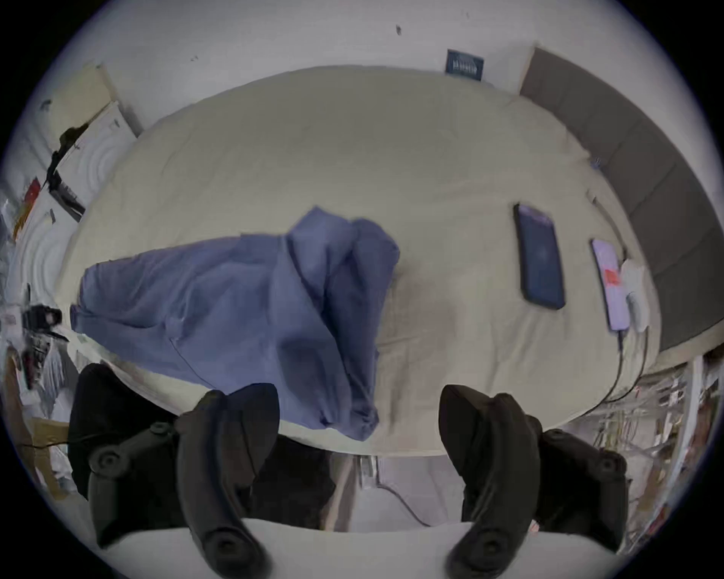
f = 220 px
depth of the spot at pixel (224,382)
Answer in a sentence.
I'd estimate 18.5 cm.
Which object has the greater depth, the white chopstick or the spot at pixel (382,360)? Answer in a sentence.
This image doesn't seem to have a white chopstick in it.
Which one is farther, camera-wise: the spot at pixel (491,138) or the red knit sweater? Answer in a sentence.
This image doesn't seem to have a red knit sweater in it.
